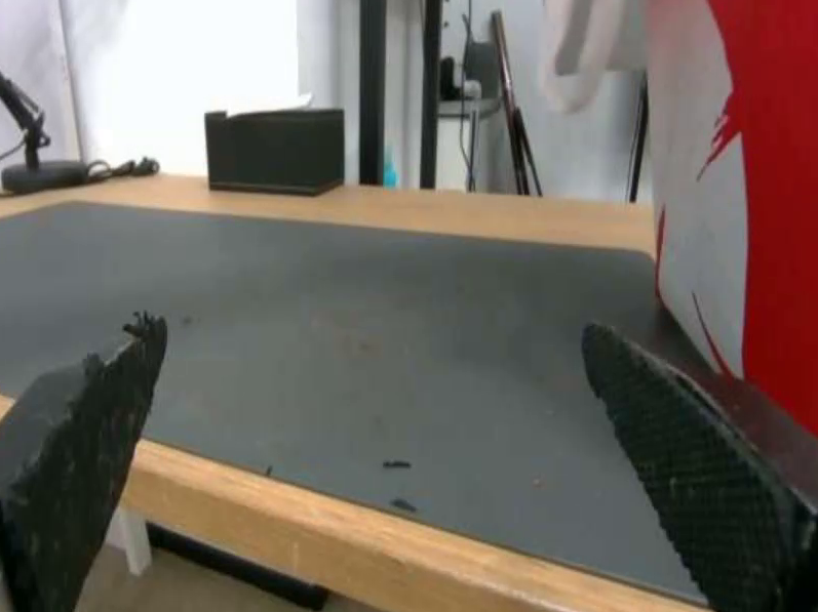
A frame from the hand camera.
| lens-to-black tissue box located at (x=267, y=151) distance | 78.4cm |
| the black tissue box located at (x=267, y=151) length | 22.6cm |
